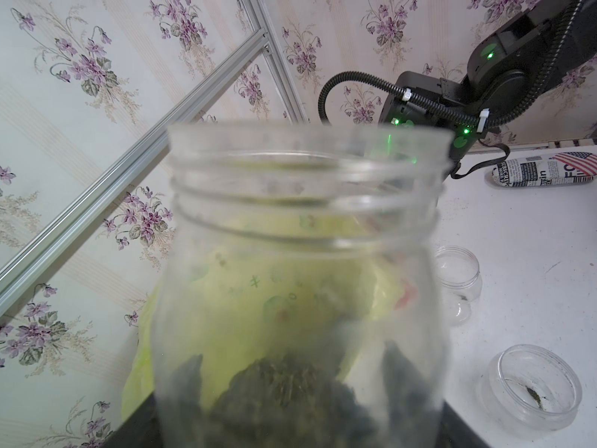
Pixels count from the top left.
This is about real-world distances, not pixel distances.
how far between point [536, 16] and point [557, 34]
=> It comes to 3.6 cm.
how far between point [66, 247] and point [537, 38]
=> It comes to 64.3 cm.
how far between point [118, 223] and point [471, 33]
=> It comes to 80.7 cm.
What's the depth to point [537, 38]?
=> The depth is 24.6 cm.
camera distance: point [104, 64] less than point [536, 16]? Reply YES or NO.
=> NO.
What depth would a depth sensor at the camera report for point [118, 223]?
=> Estimated at 44.7 cm.
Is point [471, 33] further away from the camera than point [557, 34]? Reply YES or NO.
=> YES.
